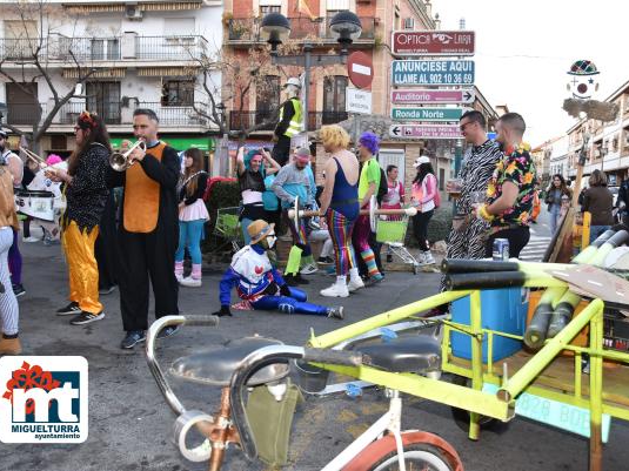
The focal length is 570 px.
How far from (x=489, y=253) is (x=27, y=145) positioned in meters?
33.5

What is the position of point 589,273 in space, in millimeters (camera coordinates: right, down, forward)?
(1157, 158, 2363)

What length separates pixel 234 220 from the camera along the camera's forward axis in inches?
332

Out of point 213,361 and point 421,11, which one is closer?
point 213,361

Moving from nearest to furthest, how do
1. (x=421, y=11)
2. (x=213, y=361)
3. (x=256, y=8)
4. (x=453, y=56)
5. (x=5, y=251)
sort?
(x=213, y=361)
(x=5, y=251)
(x=453, y=56)
(x=256, y=8)
(x=421, y=11)

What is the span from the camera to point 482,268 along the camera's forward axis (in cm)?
229

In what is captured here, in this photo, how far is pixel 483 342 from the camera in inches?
117

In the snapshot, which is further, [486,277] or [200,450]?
[486,277]

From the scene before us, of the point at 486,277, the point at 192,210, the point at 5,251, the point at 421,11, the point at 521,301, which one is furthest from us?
the point at 421,11

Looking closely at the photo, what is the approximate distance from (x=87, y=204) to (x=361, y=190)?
3773 millimetres

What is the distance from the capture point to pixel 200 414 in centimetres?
178

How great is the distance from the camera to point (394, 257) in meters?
10.6

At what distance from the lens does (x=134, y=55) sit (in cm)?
3281

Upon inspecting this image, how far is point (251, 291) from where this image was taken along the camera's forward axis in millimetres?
6016

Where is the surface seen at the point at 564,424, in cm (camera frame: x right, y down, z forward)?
(108, 82, 242)

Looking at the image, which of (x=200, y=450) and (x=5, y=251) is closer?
(x=200, y=450)

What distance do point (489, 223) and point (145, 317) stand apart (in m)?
2.88

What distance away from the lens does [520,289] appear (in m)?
3.07

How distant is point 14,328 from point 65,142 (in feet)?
108

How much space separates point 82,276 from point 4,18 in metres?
33.6

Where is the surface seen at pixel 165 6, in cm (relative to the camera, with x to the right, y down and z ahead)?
(-847, -1301, 3251)

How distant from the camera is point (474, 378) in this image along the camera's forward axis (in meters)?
2.69

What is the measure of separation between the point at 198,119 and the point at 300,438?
30.0 meters
